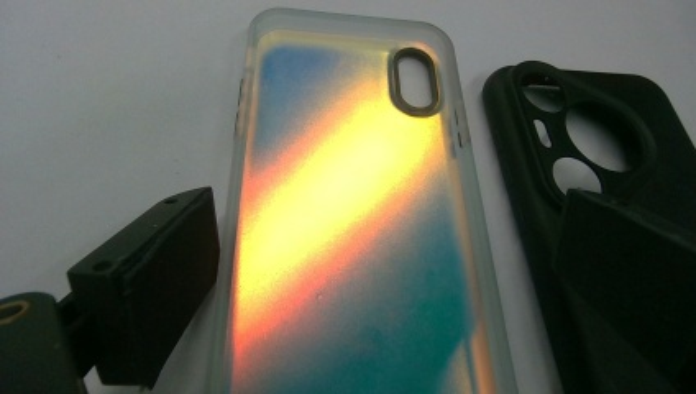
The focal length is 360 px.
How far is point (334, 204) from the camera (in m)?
0.11
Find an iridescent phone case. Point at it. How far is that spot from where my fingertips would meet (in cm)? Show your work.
Where the fingertips would meet: pixel (379, 203), depth: about 11.2 cm
Iridescent phone case: pixel (358, 294), depth: about 10.1 cm
Forward = object depth - fingertip depth = 10.1 - 11.2 = -1.1 cm
Right of the fingertips: about -0.7 cm
Down from the fingertips: about 2.6 cm
Distance = sqrt(forward^2 + right^2 + down^2) = sqrt((-1.1)^2 + (-0.7)^2 + 2.6^2) = 2.9 cm
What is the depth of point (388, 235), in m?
0.11
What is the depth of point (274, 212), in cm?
10.7
